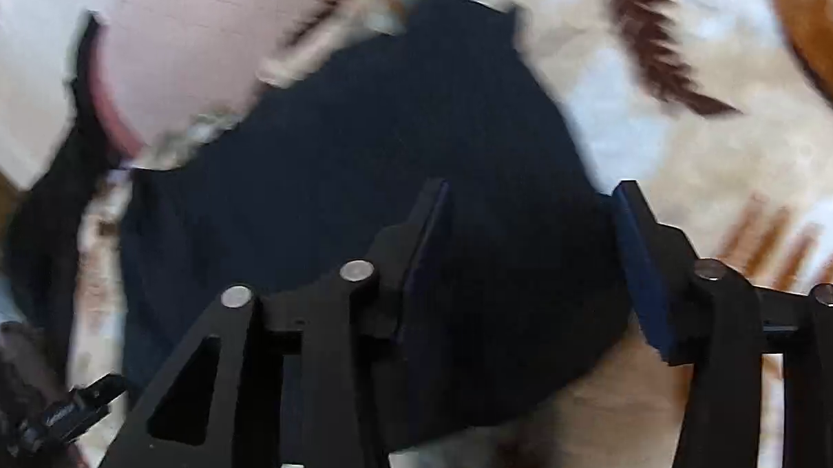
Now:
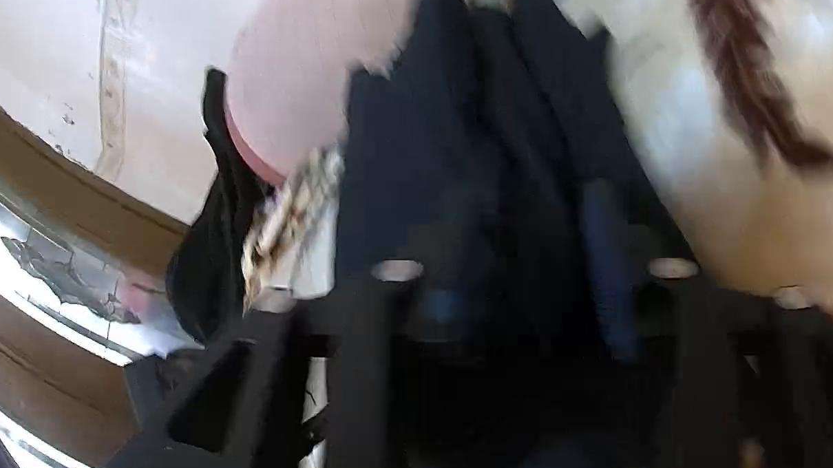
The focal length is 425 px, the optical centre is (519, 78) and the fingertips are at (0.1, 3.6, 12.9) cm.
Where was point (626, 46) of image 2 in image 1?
[544, 33]
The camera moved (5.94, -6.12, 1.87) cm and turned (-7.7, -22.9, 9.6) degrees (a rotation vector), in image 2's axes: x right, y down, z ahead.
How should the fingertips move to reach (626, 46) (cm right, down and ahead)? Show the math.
In image 1: (544, 33)
Lens distortion: small
With the camera's turn undone = (544, 33) rotated by (7.7, 22.9, -9.6) degrees = (717, -55)
Parallax in y = -55 - 46 = -101 px
Pixels from centre = -55 - 78 = -133 px
Depth = (focal length × move down - pixels from centre × move ahead) / parallax = (425 × (-6.12) - (-133) × 1.87) / (-101) = (-2601 - (-248.71)) / (-101) = -2352.29 / (-101) = 23.3 cm
Right of the camera = (x - centre x) × depth / focal length = (626 - 519) × 23.3 / 425 = 5.9 cm
Down from the camera = (y - centre y) × depth / focal length = (46 - 78) × 23.3 / 425 = -1.8 cm
From the fingertips = (right, down, depth) - fingertips = (5.9, -1.8, 23.3) - (0.1, 3.6, 12.9) = (5.8, -5.4, 10.4) cm
Would closing now pinch that exact spot? no
